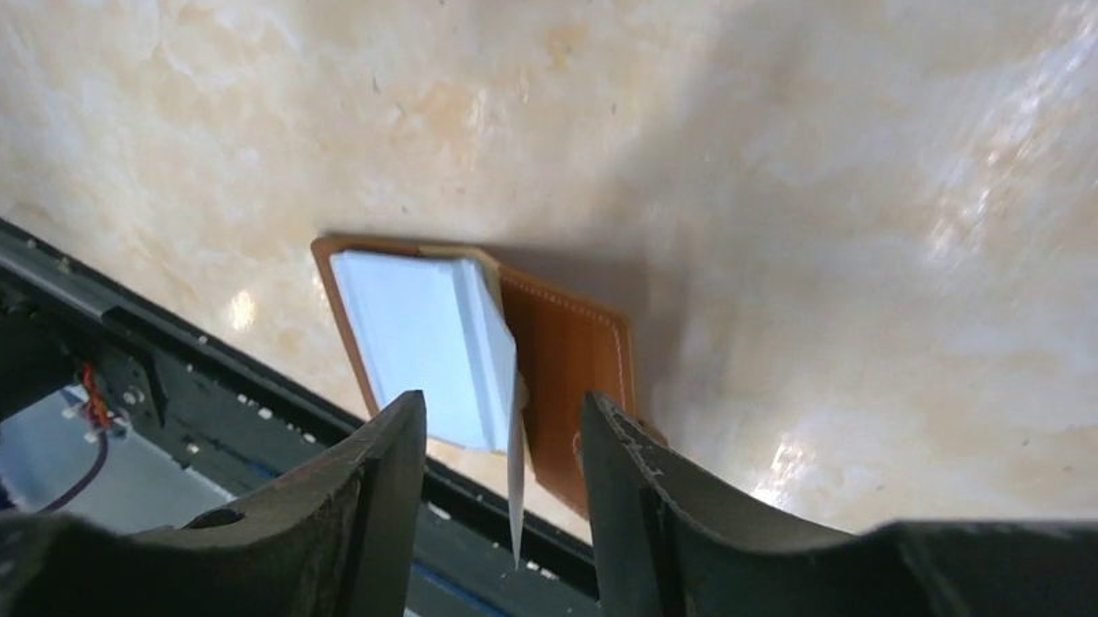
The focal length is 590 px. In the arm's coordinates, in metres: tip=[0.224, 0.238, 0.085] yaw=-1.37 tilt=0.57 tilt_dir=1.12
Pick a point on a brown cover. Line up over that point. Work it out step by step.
Brown cover: at (572, 334)
Where the gripper would land: (602, 282)
Gap right in the picture ~ -0.006 m
Gap up in the picture ~ -0.017 m
Picture right, in the arm's axes = (cos(yaw), sin(yaw)) = (cos(-1.37), sin(-1.37)) = (0.199, -0.980)
Picture up, in the arm's axes = (-sin(yaw), cos(yaw)) = (0.980, 0.199)
Move = gap right * picture right + gap up * picture up = -0.006 * (0.199, -0.980) + (-0.017) * (0.980, 0.199) = (-0.018, 0.002) m
Target = tip + move = (0.224, 0.238) + (-0.018, 0.002) = (0.206, 0.240) m
Distance to move = sqrt((-0.018)**2 + 0.002**2) = 0.018 m
Lined up to begin with (within 0.02 m)? 0.018 < 0.02, so yes
